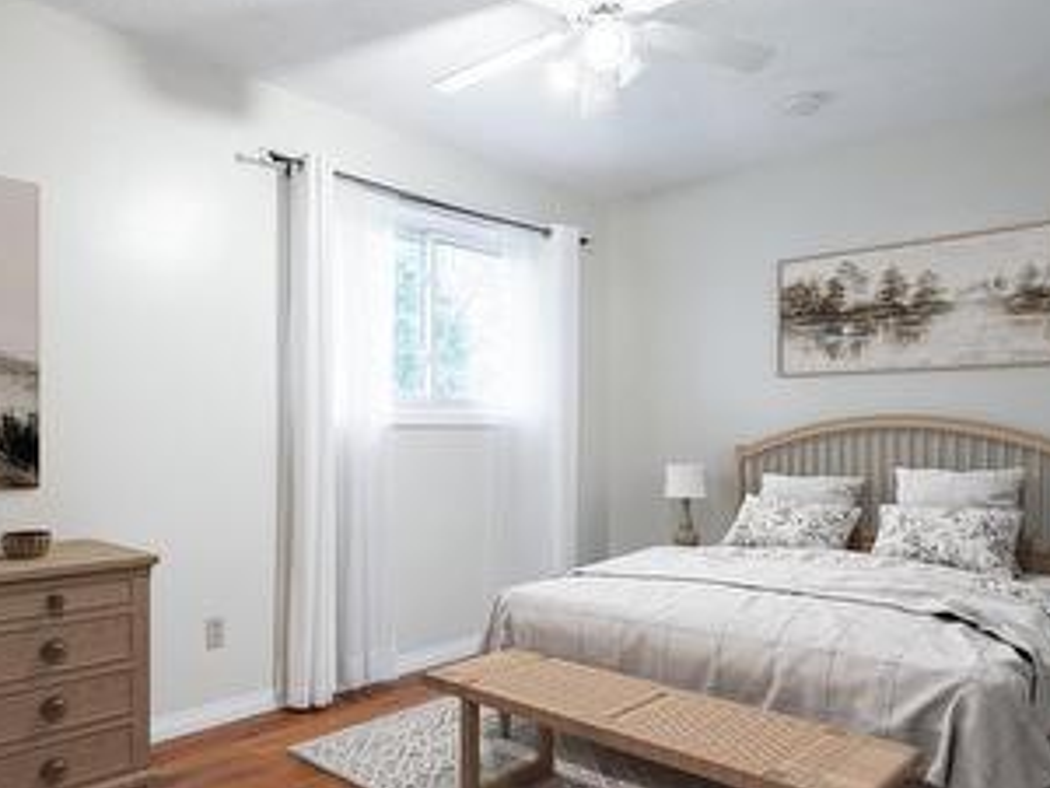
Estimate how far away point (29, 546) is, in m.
2.477
